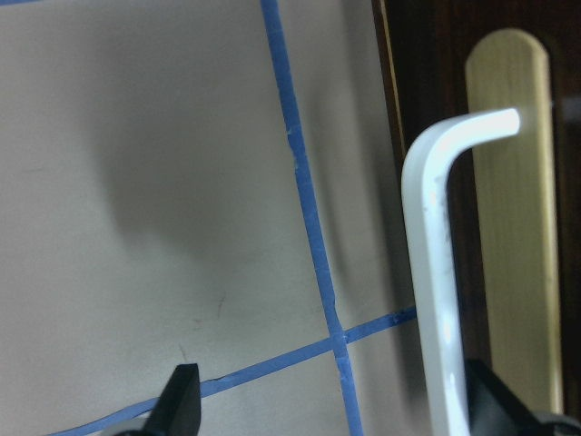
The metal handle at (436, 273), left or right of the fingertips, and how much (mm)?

Right: 38 mm

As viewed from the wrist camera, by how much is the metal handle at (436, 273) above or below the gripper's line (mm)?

Up: 40 mm

